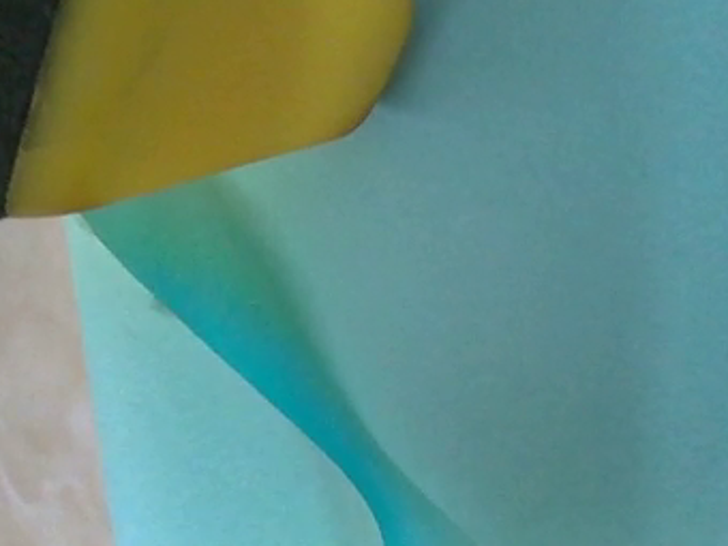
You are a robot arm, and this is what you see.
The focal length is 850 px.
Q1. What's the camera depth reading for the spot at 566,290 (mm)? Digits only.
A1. 83

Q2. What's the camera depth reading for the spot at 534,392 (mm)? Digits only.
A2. 85

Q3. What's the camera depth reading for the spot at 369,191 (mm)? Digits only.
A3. 95

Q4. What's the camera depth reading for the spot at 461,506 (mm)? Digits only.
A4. 89

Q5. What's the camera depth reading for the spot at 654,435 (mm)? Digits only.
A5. 80

